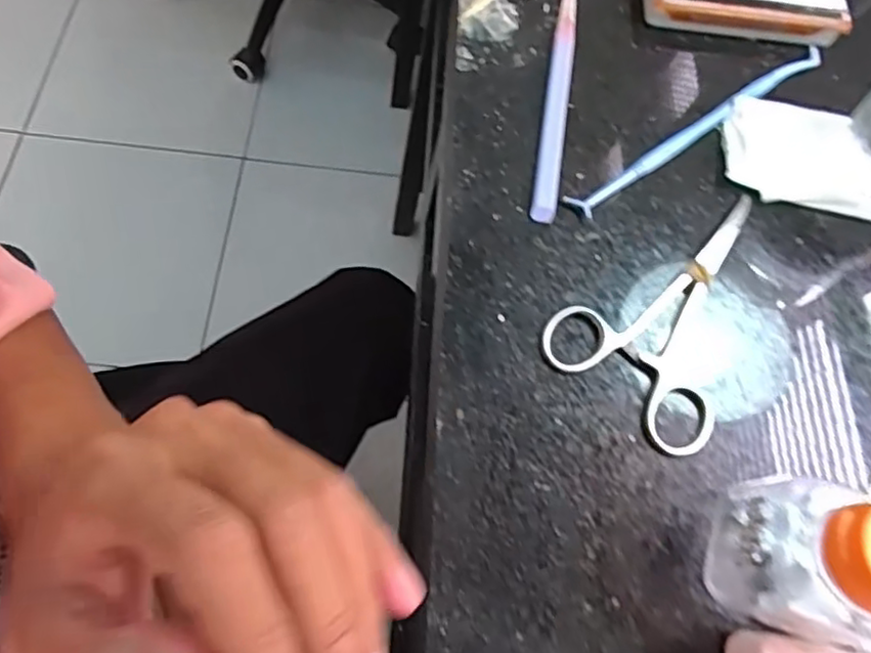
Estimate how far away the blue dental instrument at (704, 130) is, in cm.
31.2
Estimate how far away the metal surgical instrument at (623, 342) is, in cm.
27.4
